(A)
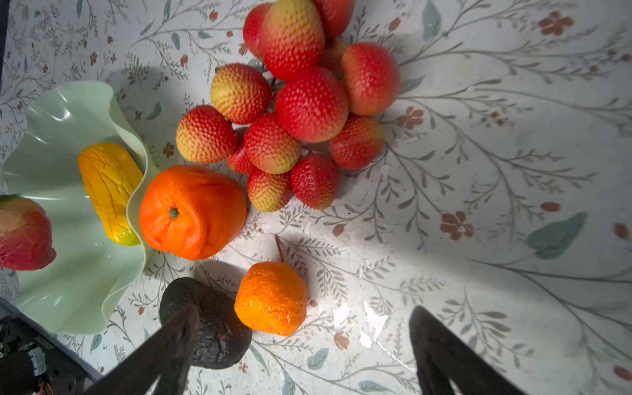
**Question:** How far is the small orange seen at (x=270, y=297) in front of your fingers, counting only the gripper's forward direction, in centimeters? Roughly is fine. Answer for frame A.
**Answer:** 4

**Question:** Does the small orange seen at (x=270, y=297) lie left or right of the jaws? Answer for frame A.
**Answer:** left

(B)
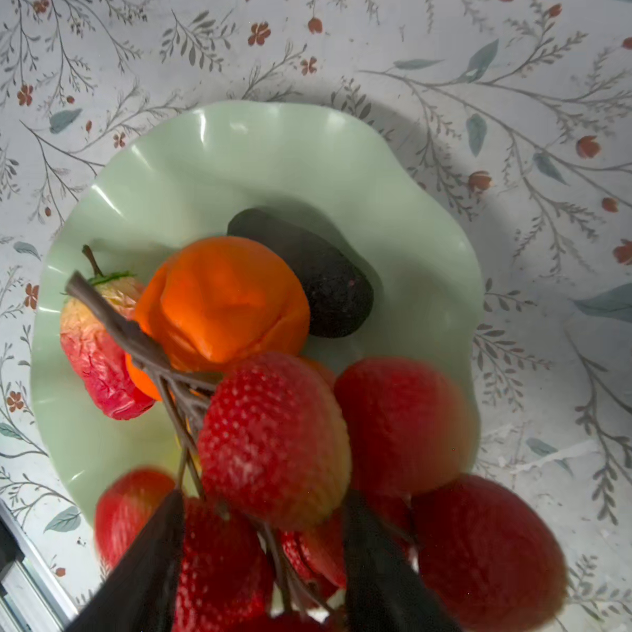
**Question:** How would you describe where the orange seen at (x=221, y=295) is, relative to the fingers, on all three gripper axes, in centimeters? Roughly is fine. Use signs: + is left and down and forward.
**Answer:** [2, -3, 6]

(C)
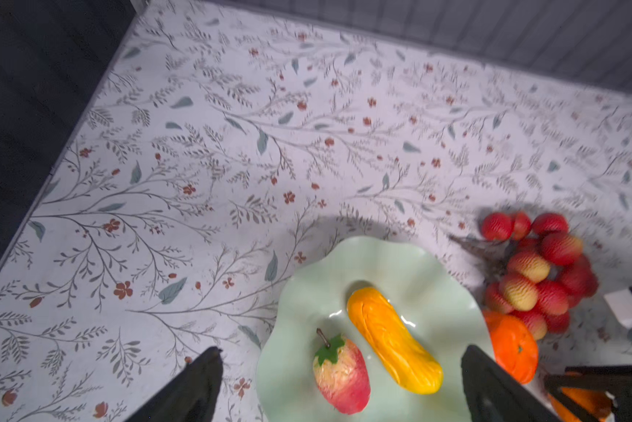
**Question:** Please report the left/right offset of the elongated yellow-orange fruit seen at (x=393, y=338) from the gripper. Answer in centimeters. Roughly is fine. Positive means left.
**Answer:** -6

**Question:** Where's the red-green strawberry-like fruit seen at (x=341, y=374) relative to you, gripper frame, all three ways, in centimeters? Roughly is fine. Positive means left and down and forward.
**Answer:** [0, 13, 8]

